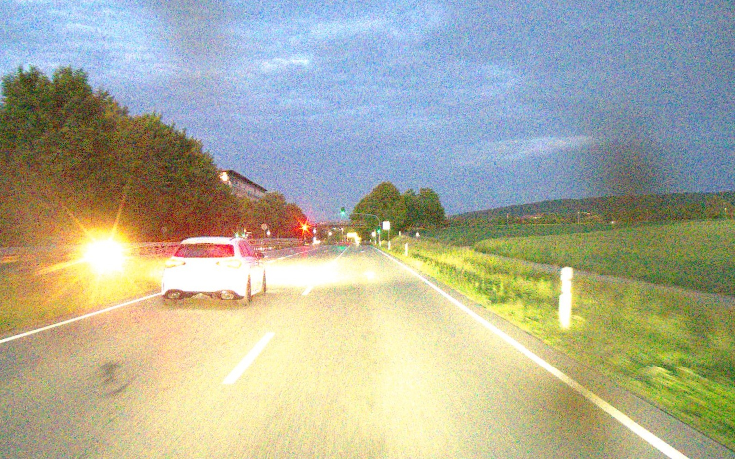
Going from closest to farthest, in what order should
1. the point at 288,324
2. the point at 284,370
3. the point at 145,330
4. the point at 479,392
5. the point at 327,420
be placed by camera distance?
1. the point at 327,420
2. the point at 479,392
3. the point at 284,370
4. the point at 145,330
5. the point at 288,324

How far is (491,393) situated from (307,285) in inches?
626

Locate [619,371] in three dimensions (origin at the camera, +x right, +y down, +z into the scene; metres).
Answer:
(2.92, 1.57, 9.31)

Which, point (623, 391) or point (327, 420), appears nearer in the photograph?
point (327, 420)

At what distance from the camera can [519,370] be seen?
29.9 ft

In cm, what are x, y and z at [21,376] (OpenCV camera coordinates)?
(-365, 148, 849)

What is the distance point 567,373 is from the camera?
352 inches

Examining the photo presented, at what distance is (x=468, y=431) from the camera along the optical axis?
6.24 meters

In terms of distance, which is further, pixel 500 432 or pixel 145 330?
pixel 145 330

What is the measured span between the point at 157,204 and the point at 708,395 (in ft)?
239

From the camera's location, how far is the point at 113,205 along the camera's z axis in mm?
68440

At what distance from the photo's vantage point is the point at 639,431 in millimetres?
6312

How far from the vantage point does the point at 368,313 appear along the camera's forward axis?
606 inches

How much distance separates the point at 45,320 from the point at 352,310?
18.6 ft

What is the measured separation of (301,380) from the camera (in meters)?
8.43

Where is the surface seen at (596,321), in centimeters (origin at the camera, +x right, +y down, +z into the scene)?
(412, 157, 1445)

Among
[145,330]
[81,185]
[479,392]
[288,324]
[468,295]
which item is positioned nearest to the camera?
[479,392]

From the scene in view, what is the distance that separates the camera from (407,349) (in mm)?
10660

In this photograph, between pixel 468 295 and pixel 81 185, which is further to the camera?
pixel 81 185

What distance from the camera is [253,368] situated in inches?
357

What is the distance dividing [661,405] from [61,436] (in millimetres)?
5122

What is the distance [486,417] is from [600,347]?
4943 millimetres

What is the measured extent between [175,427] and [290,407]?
3.74 feet
